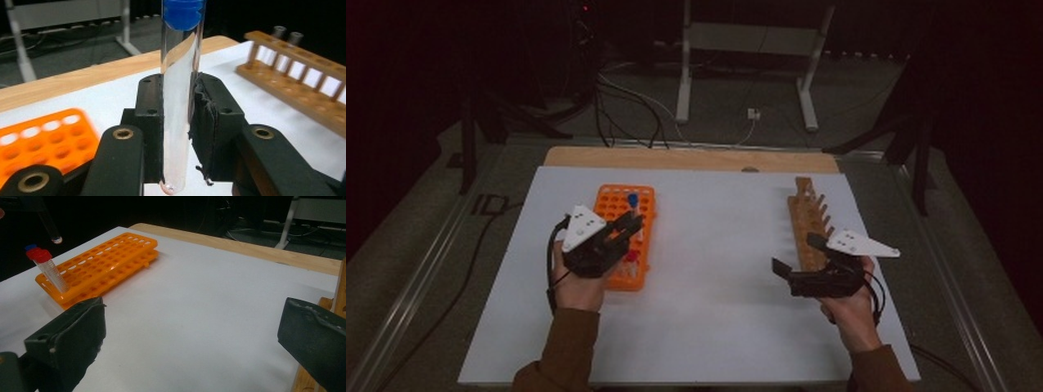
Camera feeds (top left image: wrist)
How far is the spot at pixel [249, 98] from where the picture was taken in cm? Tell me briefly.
Approximately 44.4 centimetres.

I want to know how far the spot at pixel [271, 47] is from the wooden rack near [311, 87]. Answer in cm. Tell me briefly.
My estimate is 11.2 centimetres.

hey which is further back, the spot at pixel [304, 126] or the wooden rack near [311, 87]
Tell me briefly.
The wooden rack near [311, 87] is deeper.

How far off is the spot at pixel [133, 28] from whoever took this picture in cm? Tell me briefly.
About 229.7 centimetres.

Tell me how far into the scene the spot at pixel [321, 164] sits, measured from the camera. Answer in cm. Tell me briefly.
I'd say 33.9 centimetres.

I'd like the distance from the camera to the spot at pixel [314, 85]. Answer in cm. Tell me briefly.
The depth is 49.4 centimetres.

